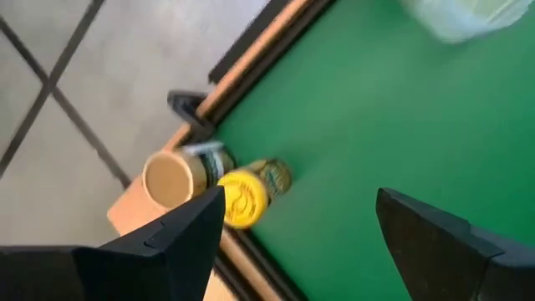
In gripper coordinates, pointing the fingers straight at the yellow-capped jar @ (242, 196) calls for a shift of 3.4cm left and 5.9cm down.
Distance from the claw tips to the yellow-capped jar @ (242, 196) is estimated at 12.8cm.
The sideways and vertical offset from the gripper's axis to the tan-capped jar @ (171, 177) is 10.1cm left and 5.1cm down.
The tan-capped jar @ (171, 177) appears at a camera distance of 25.0cm.
